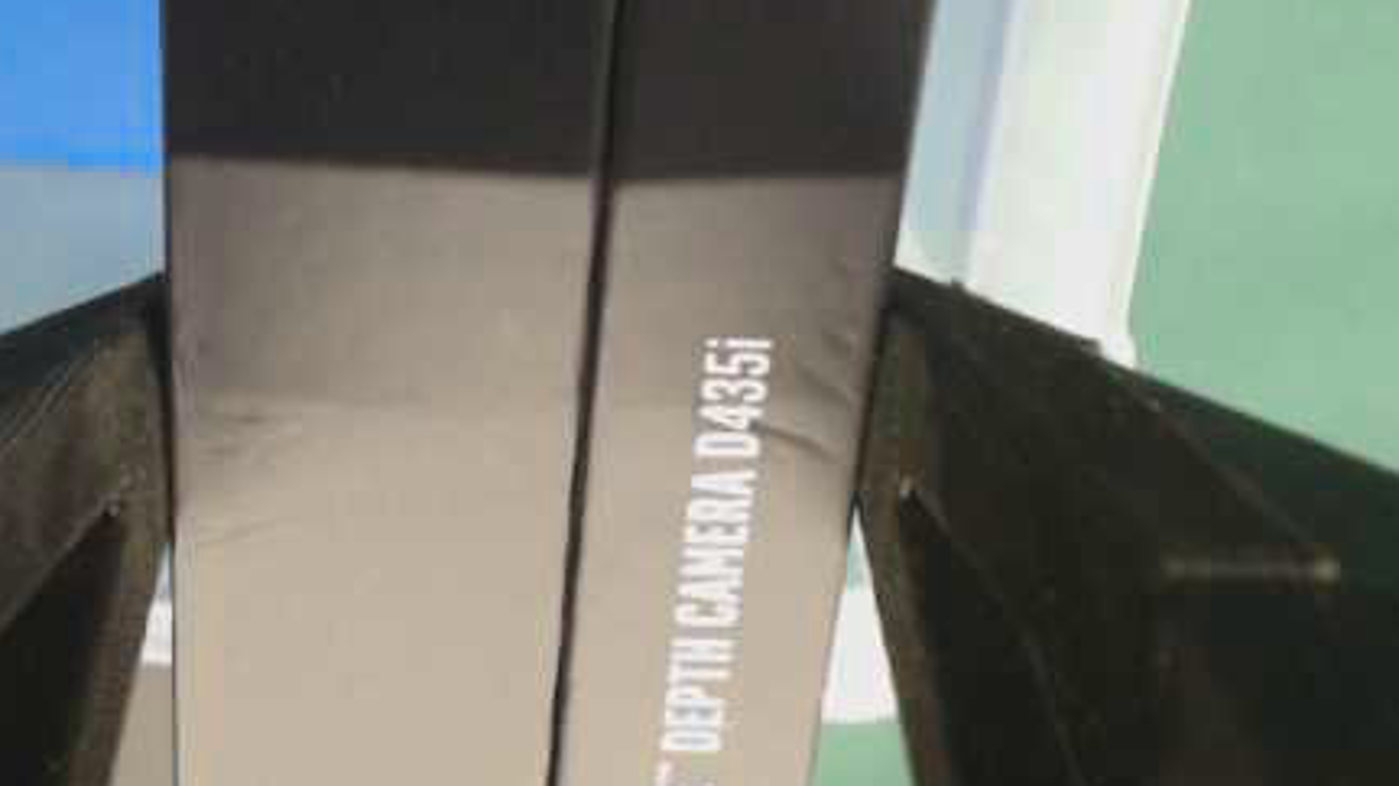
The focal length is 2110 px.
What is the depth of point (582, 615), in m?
0.162
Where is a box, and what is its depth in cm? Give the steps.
Pixel: (582, 202)
Edge pixels: (170, 202), (900, 202)
Size in pixels = 900 − 170 = 730 px
Real size ≈ 5.0 cm
Depth = focal length × real size ÷ size in pixels = 2110 × 5.0 ÷ 730 = 14.5 cm
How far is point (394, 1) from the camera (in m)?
0.139
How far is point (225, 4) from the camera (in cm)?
13.9
